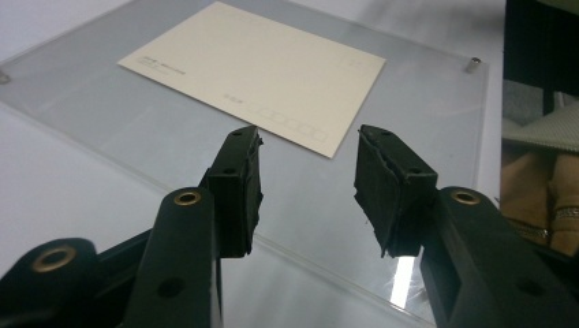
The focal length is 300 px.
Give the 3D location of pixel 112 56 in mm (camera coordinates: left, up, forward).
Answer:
(143, 87, 238)

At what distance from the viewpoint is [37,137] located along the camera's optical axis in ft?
0.60

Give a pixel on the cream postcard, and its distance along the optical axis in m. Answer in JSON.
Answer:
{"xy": [261, 71], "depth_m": 0.242}

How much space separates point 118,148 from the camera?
18.3cm

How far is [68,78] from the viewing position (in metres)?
0.22

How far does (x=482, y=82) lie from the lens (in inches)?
10.30

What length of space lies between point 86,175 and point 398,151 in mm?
169

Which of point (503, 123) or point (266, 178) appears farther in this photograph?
point (503, 123)

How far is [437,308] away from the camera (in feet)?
0.23

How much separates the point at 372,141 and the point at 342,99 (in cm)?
13.8

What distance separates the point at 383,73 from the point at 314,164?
0.12 m

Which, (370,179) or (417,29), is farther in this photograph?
(417,29)

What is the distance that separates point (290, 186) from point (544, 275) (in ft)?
0.43

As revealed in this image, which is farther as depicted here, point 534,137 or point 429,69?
point 429,69

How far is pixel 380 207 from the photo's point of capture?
0.09 metres

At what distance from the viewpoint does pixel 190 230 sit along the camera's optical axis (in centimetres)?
6.5

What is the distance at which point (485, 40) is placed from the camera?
31.1 centimetres

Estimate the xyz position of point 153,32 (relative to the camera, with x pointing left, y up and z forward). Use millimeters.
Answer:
(122, 119, 265)

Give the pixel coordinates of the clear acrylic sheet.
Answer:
(425, 115)
